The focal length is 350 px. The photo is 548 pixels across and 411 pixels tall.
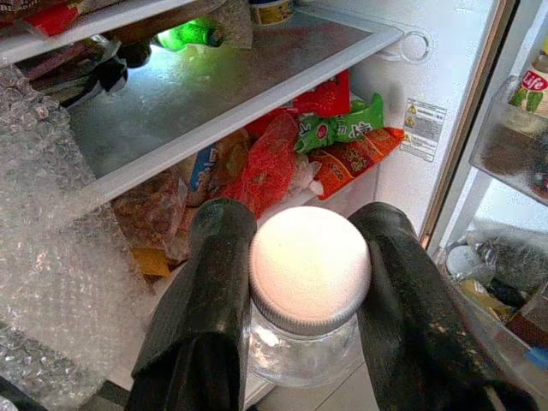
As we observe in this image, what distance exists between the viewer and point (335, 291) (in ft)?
0.24

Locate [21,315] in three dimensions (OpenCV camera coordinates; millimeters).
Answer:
(-160, 69, 218)

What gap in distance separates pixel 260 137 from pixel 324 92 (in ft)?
0.42

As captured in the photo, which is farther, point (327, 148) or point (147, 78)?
point (327, 148)

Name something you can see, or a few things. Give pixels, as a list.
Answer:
- glass shelf (223,94)
- jar (308,342)

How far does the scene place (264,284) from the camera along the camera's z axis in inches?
2.92

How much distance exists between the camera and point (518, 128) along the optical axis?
0.45m

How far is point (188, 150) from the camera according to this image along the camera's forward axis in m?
0.42

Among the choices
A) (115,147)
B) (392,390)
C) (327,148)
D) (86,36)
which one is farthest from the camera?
(327,148)

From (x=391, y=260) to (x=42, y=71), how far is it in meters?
0.57

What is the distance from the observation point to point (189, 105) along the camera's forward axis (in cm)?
49.0

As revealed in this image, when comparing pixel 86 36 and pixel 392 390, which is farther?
pixel 86 36

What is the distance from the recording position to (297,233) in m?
0.08

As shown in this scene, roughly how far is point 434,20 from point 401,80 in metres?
0.11

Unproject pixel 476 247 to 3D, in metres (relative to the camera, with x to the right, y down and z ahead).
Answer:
(0.390, 0.084, 0.692)

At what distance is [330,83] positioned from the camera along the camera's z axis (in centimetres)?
58.1

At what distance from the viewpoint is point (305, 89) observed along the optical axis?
19.13 inches

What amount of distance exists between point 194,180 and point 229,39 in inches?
9.59
